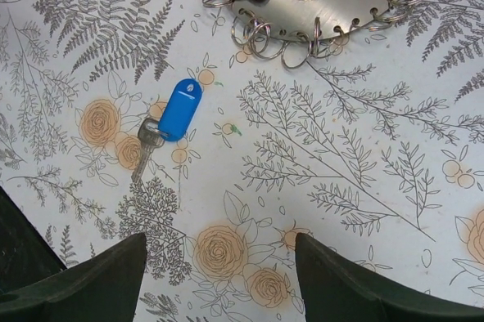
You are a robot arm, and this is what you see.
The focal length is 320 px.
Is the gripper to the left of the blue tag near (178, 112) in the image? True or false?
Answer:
false
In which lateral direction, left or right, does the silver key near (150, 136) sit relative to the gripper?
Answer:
left
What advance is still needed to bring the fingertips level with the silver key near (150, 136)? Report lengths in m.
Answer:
0.116 metres
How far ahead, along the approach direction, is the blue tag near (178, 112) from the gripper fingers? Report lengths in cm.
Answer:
12.0 centimetres
